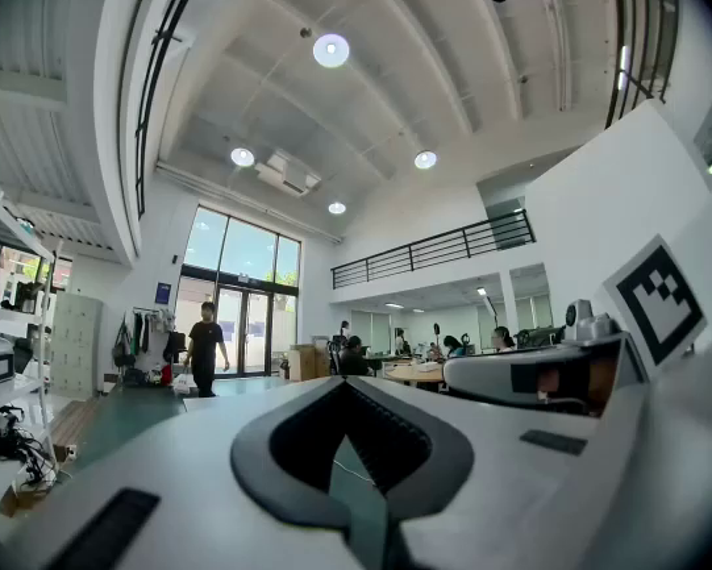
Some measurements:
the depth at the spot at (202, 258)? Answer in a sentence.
The spot at (202, 258) sits about 4.37m away.
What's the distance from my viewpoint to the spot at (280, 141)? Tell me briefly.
Roughly 4.46m from the viewpoint.
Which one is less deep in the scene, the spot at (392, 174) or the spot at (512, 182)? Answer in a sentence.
Pretty sure it's the spot at (512, 182).
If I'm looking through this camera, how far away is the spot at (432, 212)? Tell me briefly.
Roughly 5.59m.
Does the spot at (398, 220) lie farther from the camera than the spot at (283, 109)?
yes
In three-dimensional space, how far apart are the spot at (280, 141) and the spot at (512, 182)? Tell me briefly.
6.91m
